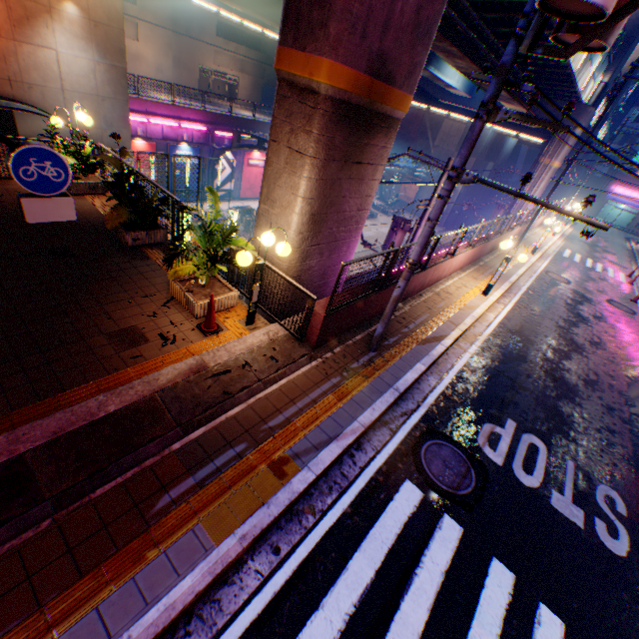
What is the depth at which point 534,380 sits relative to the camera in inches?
355

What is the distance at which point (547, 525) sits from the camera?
5.49m

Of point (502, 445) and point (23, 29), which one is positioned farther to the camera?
point (23, 29)

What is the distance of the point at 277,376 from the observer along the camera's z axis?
627 centimetres

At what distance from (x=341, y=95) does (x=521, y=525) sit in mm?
8137

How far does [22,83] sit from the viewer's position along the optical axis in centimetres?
1445

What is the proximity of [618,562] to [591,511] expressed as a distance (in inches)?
32.1

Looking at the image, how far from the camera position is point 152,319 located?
6430 millimetres

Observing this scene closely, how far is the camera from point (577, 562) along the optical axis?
16.7 feet

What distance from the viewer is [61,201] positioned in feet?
12.8

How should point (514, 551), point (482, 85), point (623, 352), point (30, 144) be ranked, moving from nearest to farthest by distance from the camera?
point (30, 144) → point (514, 551) → point (623, 352) → point (482, 85)

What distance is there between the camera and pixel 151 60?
37.3 metres

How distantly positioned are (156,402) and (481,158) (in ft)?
160

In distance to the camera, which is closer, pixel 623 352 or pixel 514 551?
pixel 514 551

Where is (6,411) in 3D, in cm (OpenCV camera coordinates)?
(-420, 124, 429)

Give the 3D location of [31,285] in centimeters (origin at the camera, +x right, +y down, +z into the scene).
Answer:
(-568, -68, 630)

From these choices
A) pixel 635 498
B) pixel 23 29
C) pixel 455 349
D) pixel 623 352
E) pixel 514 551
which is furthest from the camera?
pixel 23 29

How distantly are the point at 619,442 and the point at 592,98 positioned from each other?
101 feet

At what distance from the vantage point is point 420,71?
711 cm

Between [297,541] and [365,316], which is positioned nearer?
[297,541]

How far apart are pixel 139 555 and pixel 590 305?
2003 centimetres

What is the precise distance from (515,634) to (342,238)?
26.1 feet

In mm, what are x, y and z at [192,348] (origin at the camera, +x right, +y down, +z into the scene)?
(-2408, 557, 6043)
